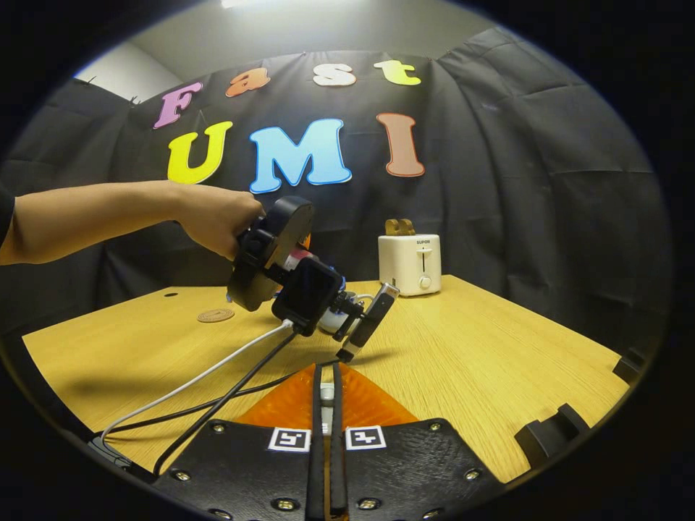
Need to know the nearer one: the spot at pixel x=502, y=192 or the spot at pixel x=477, y=417.
spot at pixel x=477, y=417
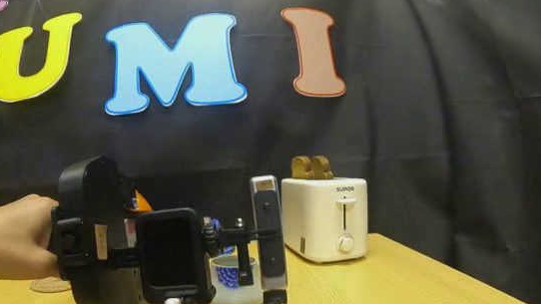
Need to know the nearer one: the spot at pixel x=184, y=116 or the spot at pixel x=298, y=210.
spot at pixel x=298, y=210
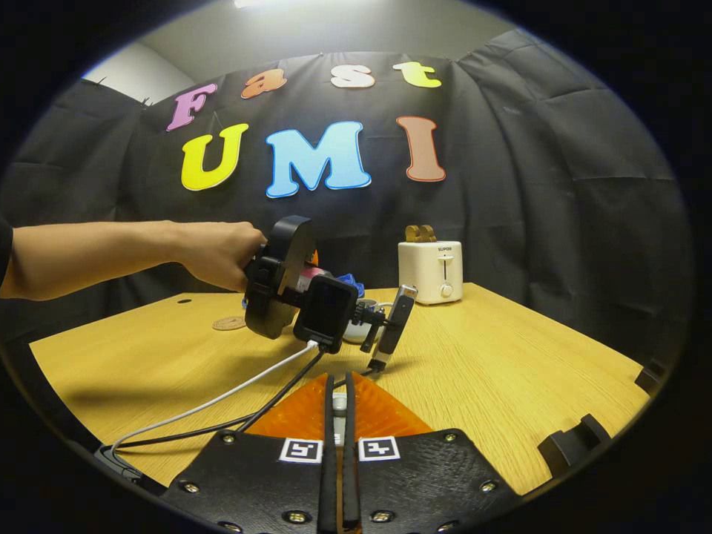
Need to know the nearer one: the spot at pixel x=199, y=384 or the spot at pixel x=377, y=269.
spot at pixel x=199, y=384
